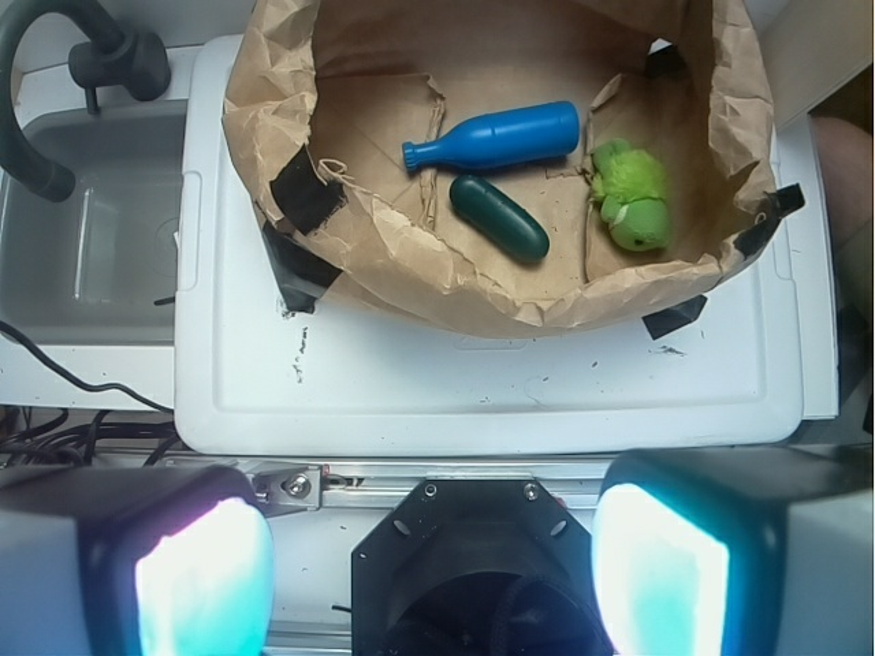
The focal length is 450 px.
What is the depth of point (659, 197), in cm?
25.9
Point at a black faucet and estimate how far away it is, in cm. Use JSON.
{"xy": [126, 58], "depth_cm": 29.1}
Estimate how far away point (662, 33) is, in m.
0.234
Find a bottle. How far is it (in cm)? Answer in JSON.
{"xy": [542, 130], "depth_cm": 27.1}
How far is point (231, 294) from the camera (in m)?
0.294
